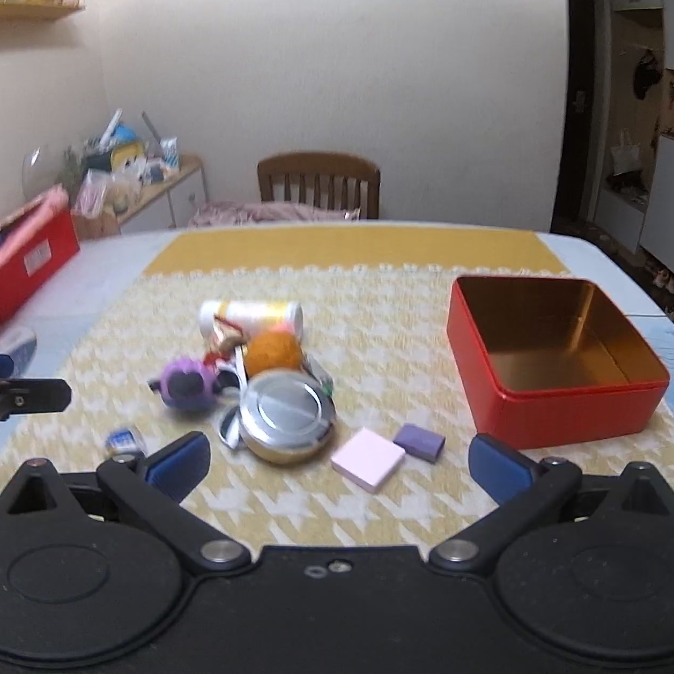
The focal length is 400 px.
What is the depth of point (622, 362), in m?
0.352
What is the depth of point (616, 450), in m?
0.287
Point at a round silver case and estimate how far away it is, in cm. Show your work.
Location: (288, 416)
Endpoints: (239, 416), (335, 416)
Span in the image = 335 − 239 = 96 px
Physical span ≈ 7.5 cm
Distance from the camera = focal length × physical span ÷ span in the image = 400 × 7.5 ÷ 96 = 31.2 cm
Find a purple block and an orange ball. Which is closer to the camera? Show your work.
Purple block: pixel (419, 442), depth ≈ 30.3 cm
Orange ball: pixel (273, 348), depth ≈ 34.5 cm
Comparison: 30.3 < 34.5
Answer: purple block
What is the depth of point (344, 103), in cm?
114.2
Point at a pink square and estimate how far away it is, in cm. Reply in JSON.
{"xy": [369, 457], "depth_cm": 29.5}
